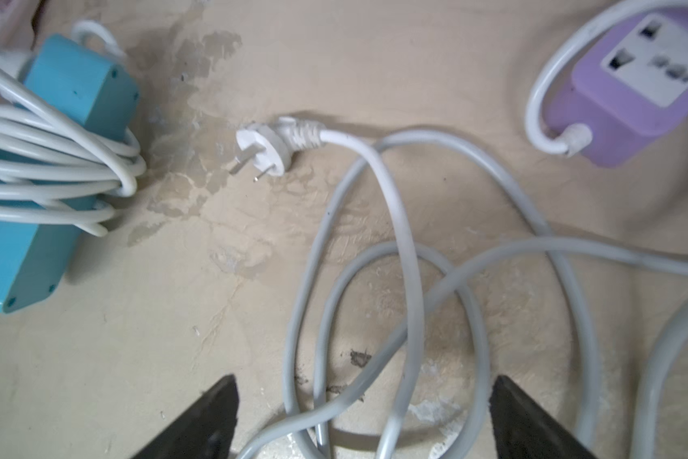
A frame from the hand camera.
Which side of the fingers is the purple power strip at x=595, y=100 on, and how far over? [cm]
10.7 centimetres to the right
How far ahead of the fingertips is the purple power strip at x=595, y=100, measured along the gripper's pointing direction? [cm]
approx. 8.1 centimetres
I want to point straight at the purple power strip at x=595, y=100. In my camera view, up or down?
up
